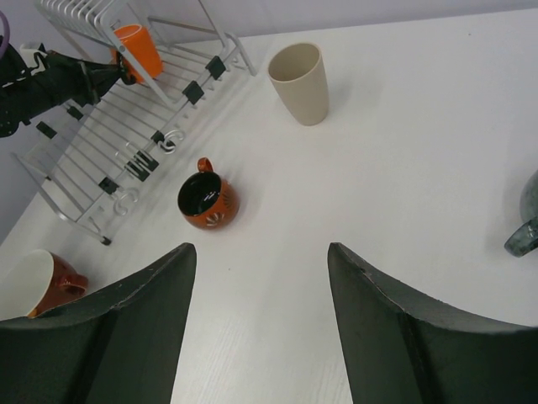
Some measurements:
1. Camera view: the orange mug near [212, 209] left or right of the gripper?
left
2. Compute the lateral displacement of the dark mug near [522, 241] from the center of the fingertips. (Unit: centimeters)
22.4 centimeters right
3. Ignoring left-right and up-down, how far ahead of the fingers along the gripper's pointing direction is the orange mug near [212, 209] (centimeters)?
20.0 centimeters
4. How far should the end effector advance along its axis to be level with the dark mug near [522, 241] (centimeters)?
7.6 centimeters
